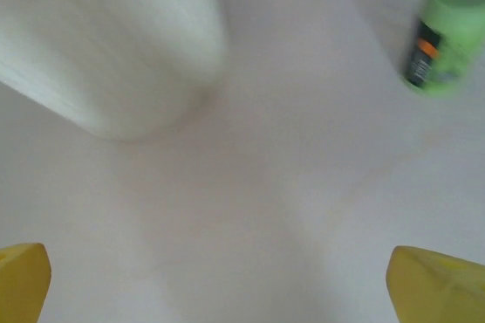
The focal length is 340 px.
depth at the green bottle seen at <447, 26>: 9.4 inches
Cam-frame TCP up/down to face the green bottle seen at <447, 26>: up
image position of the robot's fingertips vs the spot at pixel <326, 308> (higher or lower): higher
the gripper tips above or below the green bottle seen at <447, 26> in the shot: below
